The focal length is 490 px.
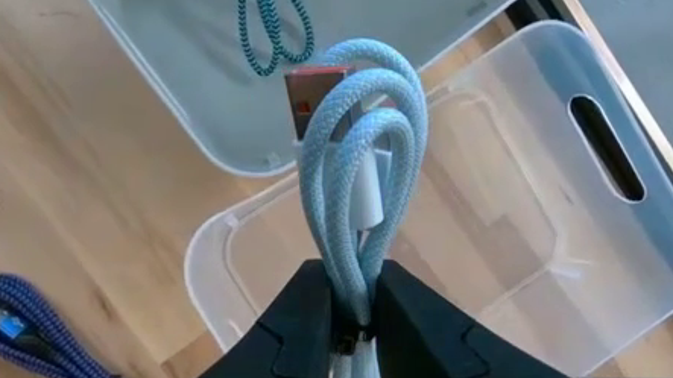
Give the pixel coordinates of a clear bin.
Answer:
(527, 239)

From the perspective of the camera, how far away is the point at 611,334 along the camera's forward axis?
0.307 metres

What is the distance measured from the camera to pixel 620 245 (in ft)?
1.006

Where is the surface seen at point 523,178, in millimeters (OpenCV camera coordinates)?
(110, -6, 295)

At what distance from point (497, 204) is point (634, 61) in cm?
121.1

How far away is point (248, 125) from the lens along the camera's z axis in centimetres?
26.4

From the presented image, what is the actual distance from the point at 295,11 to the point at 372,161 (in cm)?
20.6

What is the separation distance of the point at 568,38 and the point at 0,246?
11.39 inches

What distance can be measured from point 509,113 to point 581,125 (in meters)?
0.051

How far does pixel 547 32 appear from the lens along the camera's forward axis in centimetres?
21.5

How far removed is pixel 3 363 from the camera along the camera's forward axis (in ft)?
0.793

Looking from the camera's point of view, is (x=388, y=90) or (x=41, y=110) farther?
(x=41, y=110)

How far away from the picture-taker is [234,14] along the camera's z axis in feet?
0.864

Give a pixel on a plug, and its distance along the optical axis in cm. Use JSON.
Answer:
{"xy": [315, 94], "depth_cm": 8.6}

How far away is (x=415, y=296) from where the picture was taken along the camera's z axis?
0.279ft

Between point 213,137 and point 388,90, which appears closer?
point 388,90

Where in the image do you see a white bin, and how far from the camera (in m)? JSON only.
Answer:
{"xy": [268, 58], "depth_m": 0.266}

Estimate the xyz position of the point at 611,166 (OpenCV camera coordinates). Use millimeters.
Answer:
(132, -11, 243)

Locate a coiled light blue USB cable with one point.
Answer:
[363,119]

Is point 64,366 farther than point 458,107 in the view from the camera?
No

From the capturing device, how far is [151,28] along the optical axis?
0.256m
